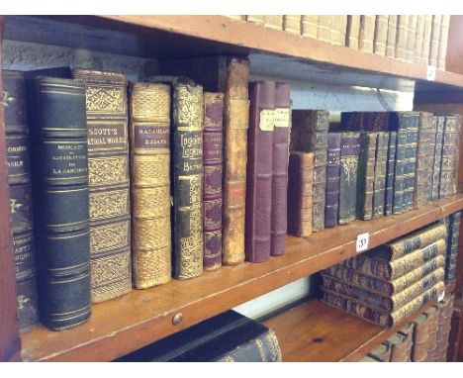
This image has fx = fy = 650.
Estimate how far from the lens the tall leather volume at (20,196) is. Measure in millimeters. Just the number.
503
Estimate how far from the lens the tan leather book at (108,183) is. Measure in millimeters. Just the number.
545
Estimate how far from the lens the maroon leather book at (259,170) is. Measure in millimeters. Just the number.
652
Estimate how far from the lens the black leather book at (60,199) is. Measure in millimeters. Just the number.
506
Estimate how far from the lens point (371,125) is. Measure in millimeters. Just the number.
895
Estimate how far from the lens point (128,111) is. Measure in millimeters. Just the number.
554
